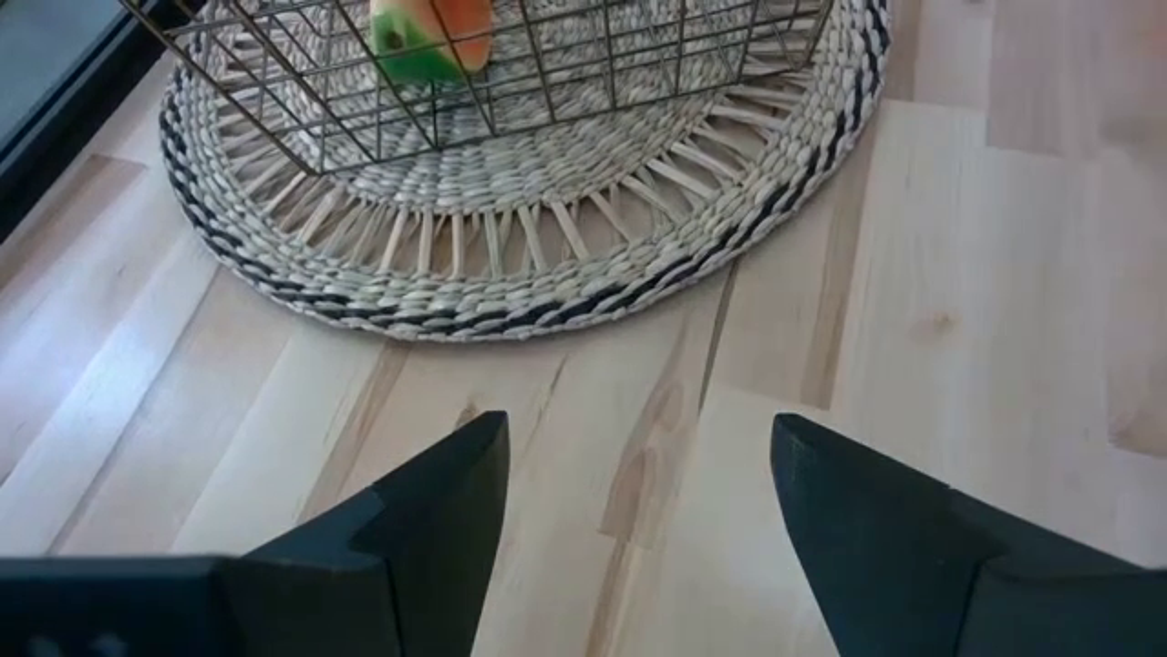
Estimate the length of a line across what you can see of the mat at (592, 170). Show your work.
Actual size ≈ 32.5 cm
Endpoints: (166, 170), (832, 170)
Size in pixels = 832 − 166 = 666 px
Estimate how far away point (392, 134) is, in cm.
29.6
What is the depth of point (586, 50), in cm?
30.2
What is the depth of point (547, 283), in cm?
24.6
